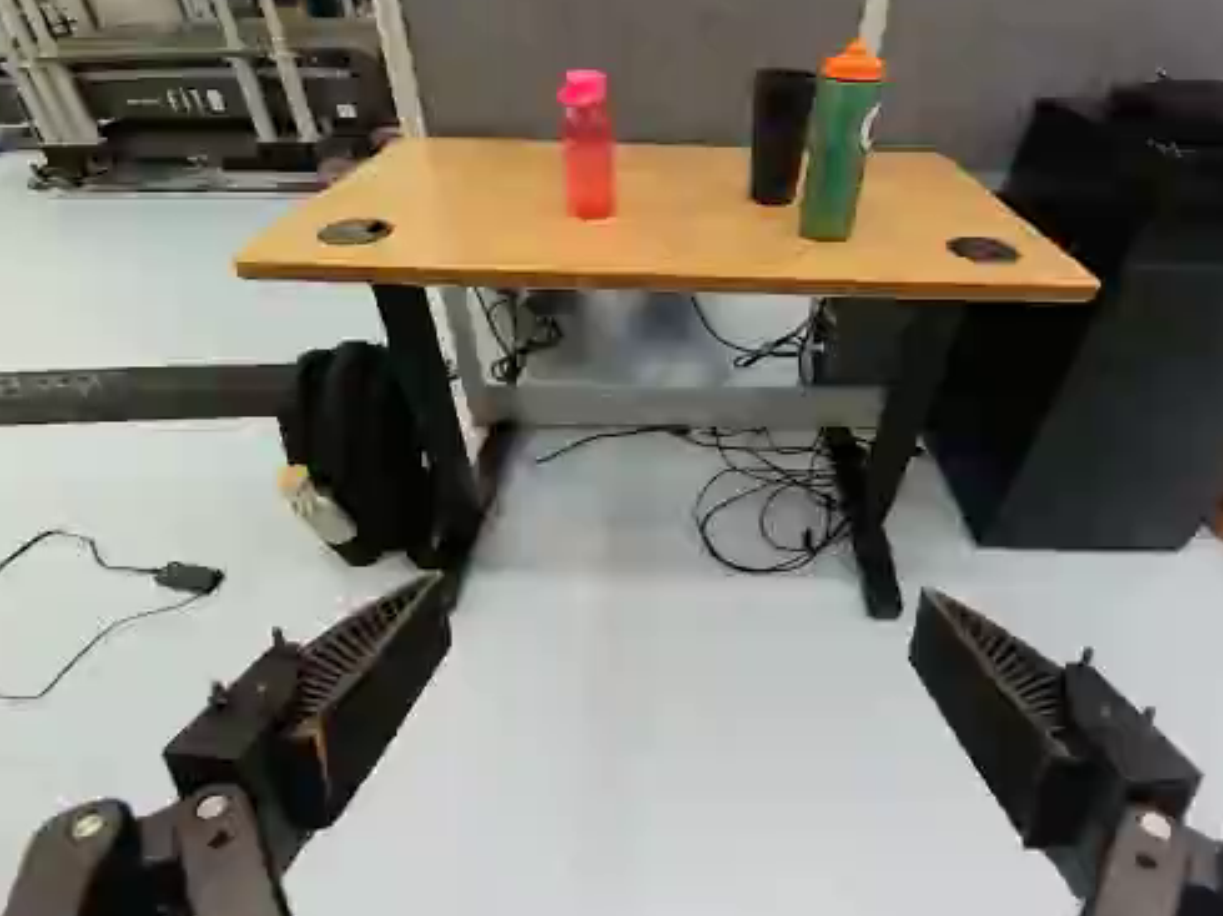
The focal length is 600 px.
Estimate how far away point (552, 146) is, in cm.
112.8
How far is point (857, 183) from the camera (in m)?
0.76
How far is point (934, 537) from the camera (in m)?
1.30
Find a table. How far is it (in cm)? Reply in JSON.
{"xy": [458, 213], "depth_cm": 85.0}
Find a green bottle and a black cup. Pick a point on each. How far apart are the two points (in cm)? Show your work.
Green bottle: at (834, 168), depth ≈ 72.8 cm
Black cup: at (779, 138), depth ≈ 82.8 cm
Gap across the image ≈ 10.4 cm
Depth gap = 82.8 − 72.8 = 10.0 cm
Distance = √(gap across the image² + depth gap²) = √(10.4² + 10.0²) = 14.4 cm
